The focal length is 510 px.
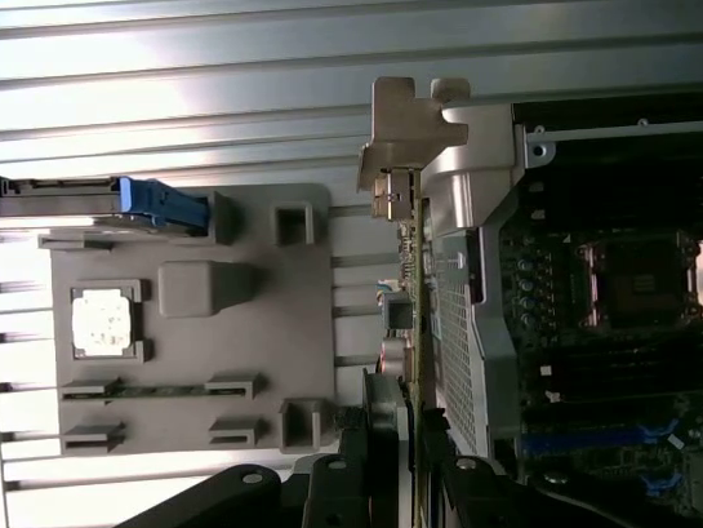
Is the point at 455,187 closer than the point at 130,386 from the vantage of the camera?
Yes

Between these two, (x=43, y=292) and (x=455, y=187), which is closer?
(x=455, y=187)

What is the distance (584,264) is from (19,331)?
44.9 cm

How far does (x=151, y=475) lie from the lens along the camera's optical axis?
0.410 m

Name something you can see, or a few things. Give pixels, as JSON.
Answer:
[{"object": "gpu", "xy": [413, 283]}]

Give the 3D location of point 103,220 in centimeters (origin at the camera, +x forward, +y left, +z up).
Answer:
(25.9, 12.5, 2.2)

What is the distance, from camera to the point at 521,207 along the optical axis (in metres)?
0.384

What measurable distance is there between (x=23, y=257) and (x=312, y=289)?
23.3 centimetres

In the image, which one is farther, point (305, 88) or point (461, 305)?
point (305, 88)

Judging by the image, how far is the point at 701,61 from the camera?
1.316 feet

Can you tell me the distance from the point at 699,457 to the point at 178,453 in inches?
16.26

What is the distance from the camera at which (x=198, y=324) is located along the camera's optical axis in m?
0.402

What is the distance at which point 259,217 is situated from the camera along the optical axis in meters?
0.402

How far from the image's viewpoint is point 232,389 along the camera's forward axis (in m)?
0.382

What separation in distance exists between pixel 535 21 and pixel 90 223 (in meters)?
0.360

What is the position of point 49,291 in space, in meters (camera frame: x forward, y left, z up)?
(0.408, 0.241, -0.022)

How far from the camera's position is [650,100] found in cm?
23.6

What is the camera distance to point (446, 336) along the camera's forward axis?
0.327 m
